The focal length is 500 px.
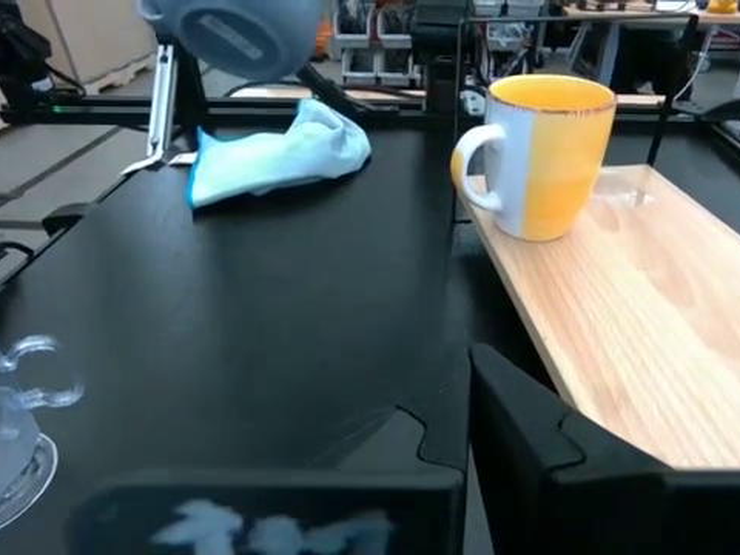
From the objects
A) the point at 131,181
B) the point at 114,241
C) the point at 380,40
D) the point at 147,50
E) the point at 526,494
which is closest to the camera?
the point at 526,494

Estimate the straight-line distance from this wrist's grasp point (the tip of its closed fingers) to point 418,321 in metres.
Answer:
0.270

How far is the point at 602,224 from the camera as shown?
15.32 inches

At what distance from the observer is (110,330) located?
38.6 cm

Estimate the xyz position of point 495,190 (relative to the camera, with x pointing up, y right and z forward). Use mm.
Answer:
(64, 93, 356)

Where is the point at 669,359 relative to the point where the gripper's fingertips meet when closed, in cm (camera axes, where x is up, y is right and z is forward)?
(-2.8, 15.0, 15.8)

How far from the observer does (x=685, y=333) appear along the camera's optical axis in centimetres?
28.1

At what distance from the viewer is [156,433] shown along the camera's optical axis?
12.10 inches

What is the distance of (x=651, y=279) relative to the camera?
32.7 cm

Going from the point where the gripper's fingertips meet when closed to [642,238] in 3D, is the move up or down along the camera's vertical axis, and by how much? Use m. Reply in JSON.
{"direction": "up", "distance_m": 0.050}

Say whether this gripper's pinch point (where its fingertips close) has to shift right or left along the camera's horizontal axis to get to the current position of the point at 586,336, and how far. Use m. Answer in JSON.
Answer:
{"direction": "right", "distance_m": 0.109}

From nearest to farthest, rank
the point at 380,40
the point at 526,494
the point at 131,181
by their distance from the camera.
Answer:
the point at 526,494
the point at 131,181
the point at 380,40

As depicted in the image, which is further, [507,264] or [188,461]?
[507,264]

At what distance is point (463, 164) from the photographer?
0.332 meters

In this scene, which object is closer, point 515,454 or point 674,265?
point 515,454

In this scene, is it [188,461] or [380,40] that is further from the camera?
[380,40]

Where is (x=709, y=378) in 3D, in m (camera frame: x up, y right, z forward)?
(-0.055, 0.186, 0.252)

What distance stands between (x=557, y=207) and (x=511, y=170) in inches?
1.79

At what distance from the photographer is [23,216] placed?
2.300 meters

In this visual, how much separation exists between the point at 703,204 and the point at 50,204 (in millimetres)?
2620

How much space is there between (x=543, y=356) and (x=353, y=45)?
85.66 inches

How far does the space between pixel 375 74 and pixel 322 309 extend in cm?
195.4

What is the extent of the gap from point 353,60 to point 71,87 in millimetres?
1579

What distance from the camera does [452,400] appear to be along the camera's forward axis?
2.97 inches

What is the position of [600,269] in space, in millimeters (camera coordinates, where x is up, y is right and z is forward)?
(6, 165, 339)

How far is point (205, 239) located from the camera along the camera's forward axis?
487 millimetres

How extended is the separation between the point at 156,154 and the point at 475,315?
465mm
